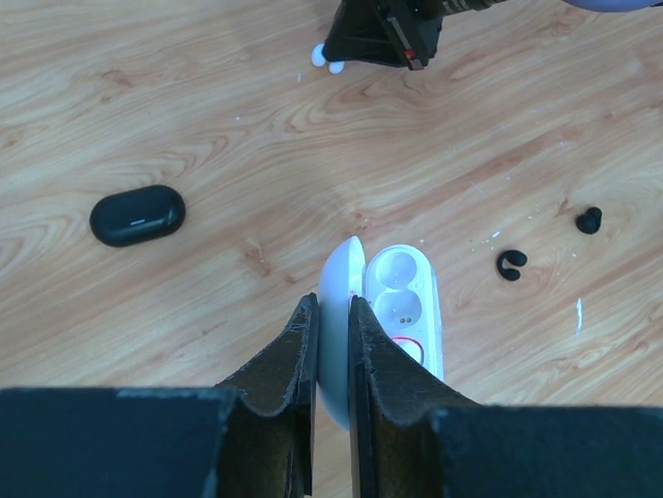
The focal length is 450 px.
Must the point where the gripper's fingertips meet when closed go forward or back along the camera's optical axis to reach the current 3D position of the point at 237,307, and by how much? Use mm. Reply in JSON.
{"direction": "forward", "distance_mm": 201}

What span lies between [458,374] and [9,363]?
0.340m

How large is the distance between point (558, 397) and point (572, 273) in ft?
0.365

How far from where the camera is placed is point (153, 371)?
13.13 inches

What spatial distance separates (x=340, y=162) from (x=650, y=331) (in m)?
0.327

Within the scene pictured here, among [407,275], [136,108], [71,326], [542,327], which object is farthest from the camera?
[542,327]

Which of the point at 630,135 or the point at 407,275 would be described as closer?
the point at 407,275

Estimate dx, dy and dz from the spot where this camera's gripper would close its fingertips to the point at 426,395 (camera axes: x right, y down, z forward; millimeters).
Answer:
(14, 5, -75)

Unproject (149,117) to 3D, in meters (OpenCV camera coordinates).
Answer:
(-0.146, -0.105, 0.360)

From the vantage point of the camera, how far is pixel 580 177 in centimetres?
41.9

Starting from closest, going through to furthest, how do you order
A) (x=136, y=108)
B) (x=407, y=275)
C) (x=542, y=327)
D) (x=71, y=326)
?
1. (x=407, y=275)
2. (x=71, y=326)
3. (x=136, y=108)
4. (x=542, y=327)

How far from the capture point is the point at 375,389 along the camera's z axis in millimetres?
77

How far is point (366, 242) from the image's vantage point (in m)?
0.375

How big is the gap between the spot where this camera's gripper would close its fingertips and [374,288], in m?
0.015

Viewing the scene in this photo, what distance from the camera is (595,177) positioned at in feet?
1.384

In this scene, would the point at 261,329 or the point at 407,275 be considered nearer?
the point at 407,275

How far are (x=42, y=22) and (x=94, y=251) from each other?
7.45 inches

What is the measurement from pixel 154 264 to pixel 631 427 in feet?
1.148

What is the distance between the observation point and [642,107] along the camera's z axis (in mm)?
443

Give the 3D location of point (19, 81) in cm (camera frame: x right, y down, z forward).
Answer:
(-24.1, -12.9, 34.8)

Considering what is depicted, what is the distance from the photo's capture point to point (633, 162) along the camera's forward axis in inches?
16.99

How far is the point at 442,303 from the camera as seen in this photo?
0.378m

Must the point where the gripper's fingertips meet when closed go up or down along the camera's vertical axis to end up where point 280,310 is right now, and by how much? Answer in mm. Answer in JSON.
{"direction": "down", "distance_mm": 30}

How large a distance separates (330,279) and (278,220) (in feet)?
0.744

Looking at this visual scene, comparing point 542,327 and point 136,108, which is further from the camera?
point 542,327

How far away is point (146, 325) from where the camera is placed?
0.338 m

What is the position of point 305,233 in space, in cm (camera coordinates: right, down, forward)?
(-2.2, -1.2, 36.8)
